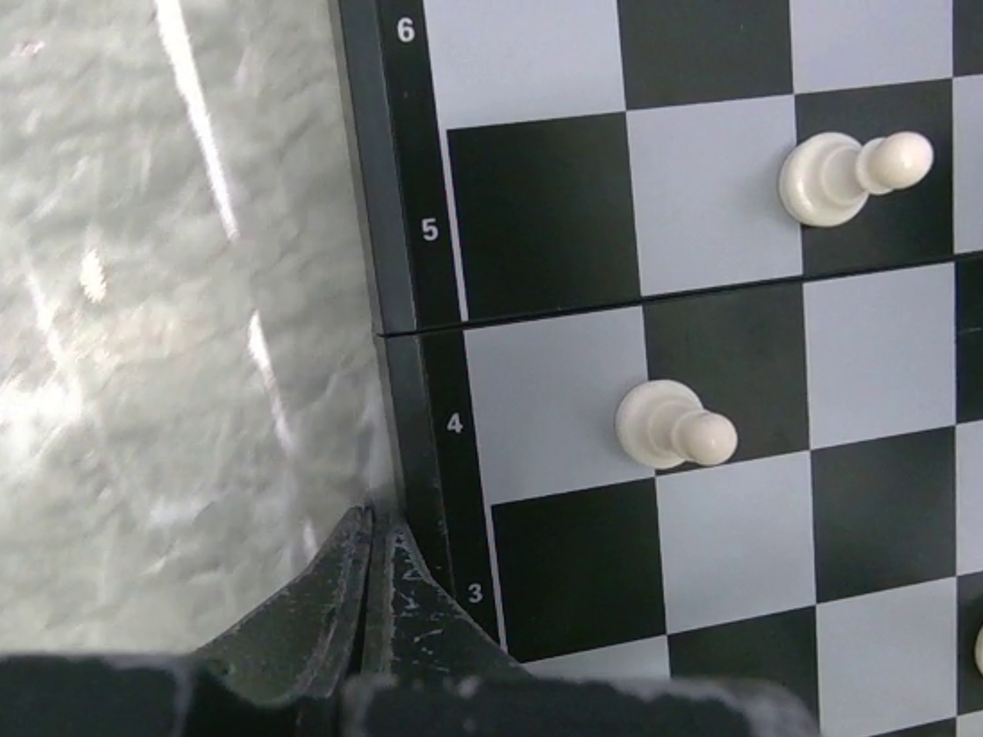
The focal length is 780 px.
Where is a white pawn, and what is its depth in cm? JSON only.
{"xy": [838, 171], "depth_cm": 13.1}
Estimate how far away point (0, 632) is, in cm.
14.5
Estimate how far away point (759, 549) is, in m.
0.148
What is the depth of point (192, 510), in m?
0.147
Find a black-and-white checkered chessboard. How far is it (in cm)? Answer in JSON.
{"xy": [928, 348], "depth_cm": 14.6}
